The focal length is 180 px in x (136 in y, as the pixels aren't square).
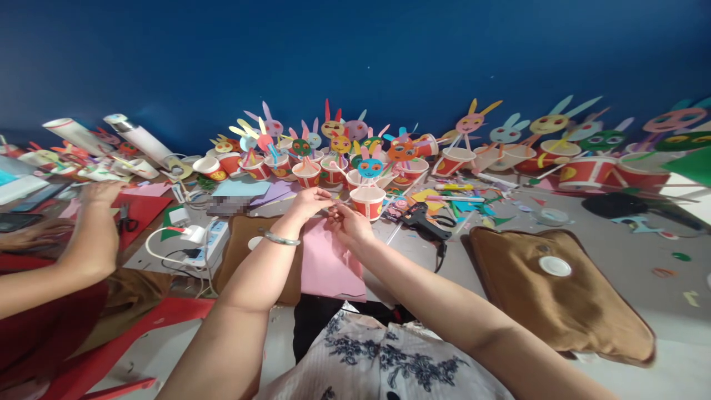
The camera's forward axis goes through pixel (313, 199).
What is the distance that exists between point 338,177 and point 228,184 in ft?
1.129

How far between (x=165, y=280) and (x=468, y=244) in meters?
0.967

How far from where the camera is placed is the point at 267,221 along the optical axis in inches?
14.81

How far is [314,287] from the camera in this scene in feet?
1.086

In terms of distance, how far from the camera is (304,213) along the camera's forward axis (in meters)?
0.341

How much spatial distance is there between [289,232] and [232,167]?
0.371 m

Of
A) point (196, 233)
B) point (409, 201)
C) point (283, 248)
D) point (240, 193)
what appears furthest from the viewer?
point (240, 193)

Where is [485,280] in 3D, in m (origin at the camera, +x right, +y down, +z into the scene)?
(0.303, 0.189, 0.311)

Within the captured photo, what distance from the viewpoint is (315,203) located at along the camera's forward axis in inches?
14.22

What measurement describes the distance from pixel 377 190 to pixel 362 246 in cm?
16.5

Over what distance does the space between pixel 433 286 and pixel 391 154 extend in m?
0.333

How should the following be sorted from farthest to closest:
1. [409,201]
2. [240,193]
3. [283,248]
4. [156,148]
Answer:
[156,148], [240,193], [409,201], [283,248]

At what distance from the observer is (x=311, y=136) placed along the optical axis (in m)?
0.473

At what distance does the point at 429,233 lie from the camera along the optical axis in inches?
14.61

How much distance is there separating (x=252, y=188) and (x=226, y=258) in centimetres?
26.6

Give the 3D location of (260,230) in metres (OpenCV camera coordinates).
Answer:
(-0.104, 0.081, 0.354)

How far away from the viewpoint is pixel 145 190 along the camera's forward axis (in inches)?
23.24

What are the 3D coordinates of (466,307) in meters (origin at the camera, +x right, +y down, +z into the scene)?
(0.196, 0.183, 0.226)

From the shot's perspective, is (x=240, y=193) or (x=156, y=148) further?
(x=156, y=148)

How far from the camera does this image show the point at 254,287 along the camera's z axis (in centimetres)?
27.7

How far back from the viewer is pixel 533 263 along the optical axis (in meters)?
0.303

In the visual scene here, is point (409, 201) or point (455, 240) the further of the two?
point (409, 201)

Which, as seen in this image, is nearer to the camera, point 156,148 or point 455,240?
point 455,240
